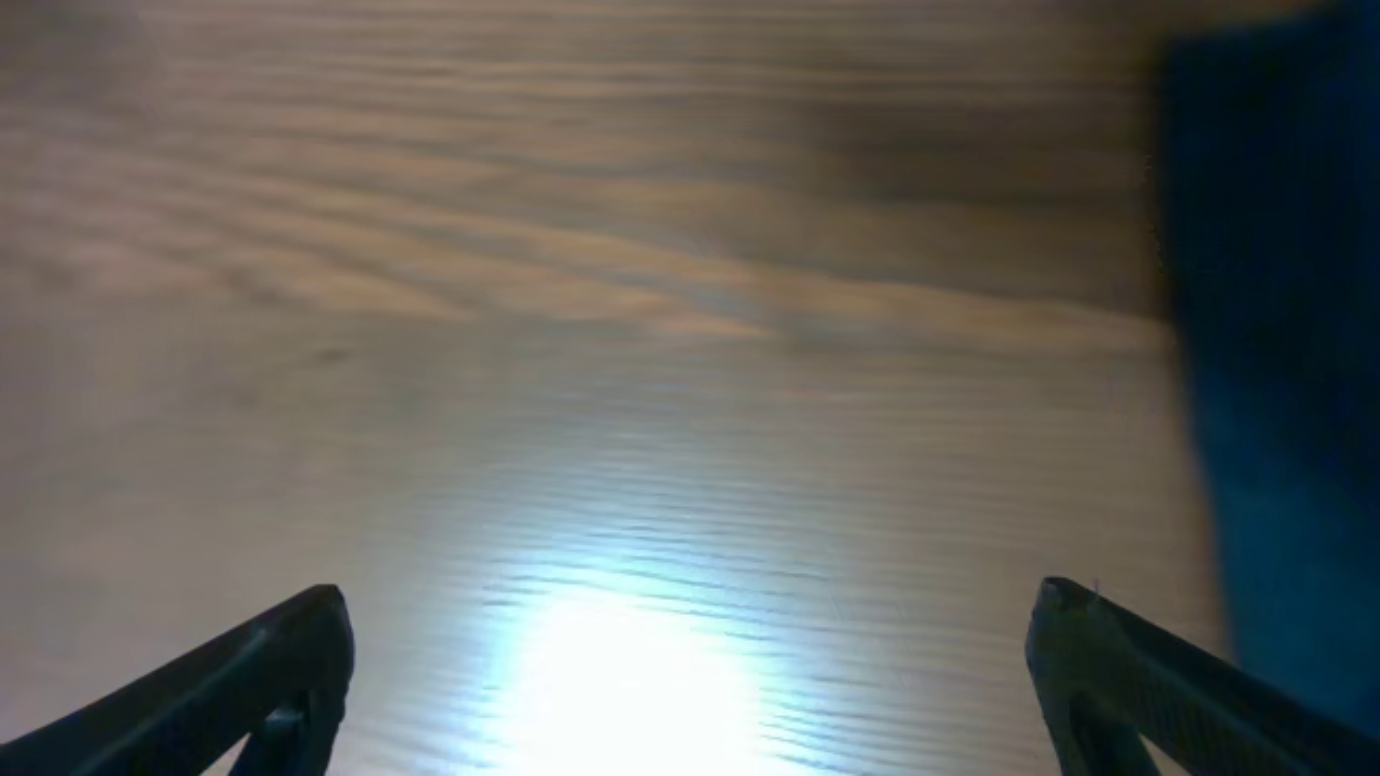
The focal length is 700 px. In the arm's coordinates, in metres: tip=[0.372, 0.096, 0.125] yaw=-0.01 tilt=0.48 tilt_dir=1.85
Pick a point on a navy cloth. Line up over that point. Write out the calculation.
Navy cloth: at (1266, 154)
Where the gripper would land: (746, 503)
Error right in the picture ≈ 0.150 m
Error up in the picture ≈ 0.105 m
Picture right, in the arm's axes = (cos(yaw), sin(yaw)) = (cos(-0.01), sin(-0.01)) = (1.000, -0.010)
Picture up, in the arm's axes = (-sin(yaw), cos(yaw)) = (0.010, 1.000)
Move = error right · picture right + error up · picture up = 0.150 · (1.000, -0.010) + 0.105 · (0.010, 1.000) = (0.151, 0.103) m
Target = tip + move = (0.372, 0.096) + (0.151, 0.103) = (0.523, 0.199) m
Distance to move = √(0.151² + 0.103²) = 0.183 m
Lined up already (within 0.02 m)? 0.183 ≥ 0.02, so no
